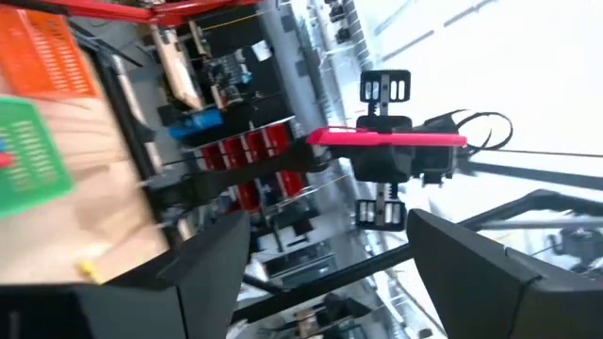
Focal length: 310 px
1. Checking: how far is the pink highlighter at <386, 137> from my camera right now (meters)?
0.280 m
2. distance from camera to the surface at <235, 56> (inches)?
201.8 in
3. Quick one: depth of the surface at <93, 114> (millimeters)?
613 mm
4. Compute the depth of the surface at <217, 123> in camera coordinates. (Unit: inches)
189.2 in
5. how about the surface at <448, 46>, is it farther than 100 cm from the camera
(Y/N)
Y
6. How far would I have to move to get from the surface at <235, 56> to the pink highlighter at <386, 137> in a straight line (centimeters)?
535.4 cm
